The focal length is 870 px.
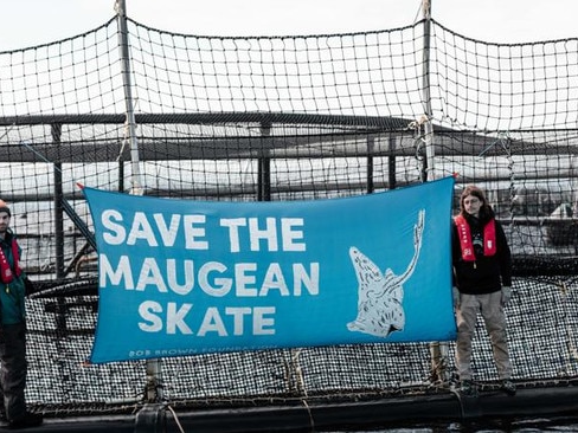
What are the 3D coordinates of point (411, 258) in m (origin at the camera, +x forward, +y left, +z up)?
(6.83, -0.95, -0.33)

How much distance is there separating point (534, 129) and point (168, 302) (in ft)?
11.1

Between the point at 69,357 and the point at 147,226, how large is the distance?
3.25 meters

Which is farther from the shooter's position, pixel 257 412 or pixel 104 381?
pixel 104 381

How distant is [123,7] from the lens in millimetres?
6424

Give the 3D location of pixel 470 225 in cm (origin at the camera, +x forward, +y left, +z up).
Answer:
(711, -147, -7)

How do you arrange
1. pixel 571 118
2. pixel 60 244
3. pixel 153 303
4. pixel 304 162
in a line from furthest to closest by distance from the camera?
pixel 304 162
pixel 60 244
pixel 571 118
pixel 153 303

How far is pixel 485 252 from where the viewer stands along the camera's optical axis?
6996mm

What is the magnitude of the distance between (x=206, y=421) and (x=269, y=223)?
1.56 metres

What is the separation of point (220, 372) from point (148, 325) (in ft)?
7.57

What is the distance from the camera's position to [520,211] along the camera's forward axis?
35.0 metres

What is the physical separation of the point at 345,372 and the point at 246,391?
935 millimetres

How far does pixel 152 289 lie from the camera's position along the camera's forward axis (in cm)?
635

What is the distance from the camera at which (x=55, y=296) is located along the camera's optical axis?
702cm

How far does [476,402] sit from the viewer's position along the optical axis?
22.9ft

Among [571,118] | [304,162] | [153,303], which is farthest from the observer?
[304,162]

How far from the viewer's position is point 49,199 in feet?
48.7

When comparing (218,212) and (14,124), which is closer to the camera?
(218,212)

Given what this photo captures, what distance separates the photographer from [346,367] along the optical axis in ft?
28.8

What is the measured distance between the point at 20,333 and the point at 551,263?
15.1 ft

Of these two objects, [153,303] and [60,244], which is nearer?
[153,303]

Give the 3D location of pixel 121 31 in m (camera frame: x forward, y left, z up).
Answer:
(6.44, 1.25, 1.38)

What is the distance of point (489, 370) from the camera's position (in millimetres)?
9043
